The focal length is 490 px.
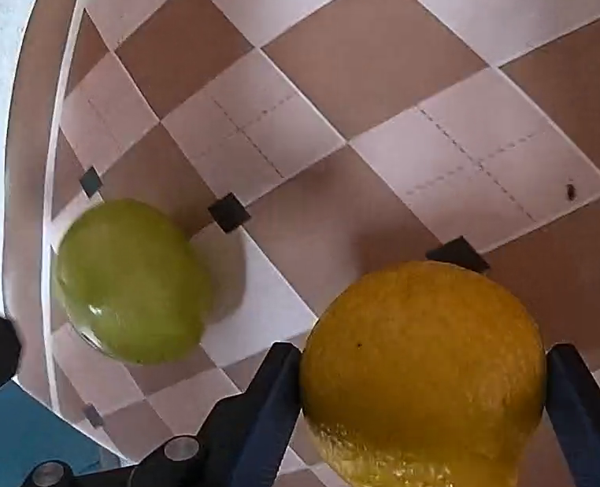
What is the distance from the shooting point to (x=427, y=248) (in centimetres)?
14.4

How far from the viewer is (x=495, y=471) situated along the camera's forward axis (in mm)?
85

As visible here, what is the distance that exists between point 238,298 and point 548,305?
0.107 meters

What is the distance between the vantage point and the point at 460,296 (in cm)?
9.8

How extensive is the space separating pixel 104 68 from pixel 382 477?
0.663 ft

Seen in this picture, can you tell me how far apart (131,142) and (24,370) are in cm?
17.4

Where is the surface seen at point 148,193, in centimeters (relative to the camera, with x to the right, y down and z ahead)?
(-6.4, -2.0, 19.5)

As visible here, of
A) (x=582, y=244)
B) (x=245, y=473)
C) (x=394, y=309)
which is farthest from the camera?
(x=582, y=244)

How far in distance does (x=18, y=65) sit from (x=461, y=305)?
28.0cm

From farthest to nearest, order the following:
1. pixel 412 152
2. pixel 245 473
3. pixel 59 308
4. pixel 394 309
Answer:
pixel 59 308 → pixel 412 152 → pixel 394 309 → pixel 245 473

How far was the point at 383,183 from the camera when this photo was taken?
148 millimetres

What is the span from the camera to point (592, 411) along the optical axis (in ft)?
0.246

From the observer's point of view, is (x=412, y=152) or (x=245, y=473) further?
(x=412, y=152)

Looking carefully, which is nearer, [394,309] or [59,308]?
[394,309]

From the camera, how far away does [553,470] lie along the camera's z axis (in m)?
0.131

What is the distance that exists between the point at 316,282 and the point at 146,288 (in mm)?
56

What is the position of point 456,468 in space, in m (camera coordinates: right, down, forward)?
(0.029, 0.045, 0.085)

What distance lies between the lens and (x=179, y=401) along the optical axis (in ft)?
0.655

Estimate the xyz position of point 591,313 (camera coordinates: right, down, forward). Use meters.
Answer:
(0.084, 0.022, 0.122)

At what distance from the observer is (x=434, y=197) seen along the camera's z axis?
141mm

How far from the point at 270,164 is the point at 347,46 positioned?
4.7cm

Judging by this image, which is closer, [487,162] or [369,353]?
[369,353]

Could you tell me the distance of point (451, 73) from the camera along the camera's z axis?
5.31 inches
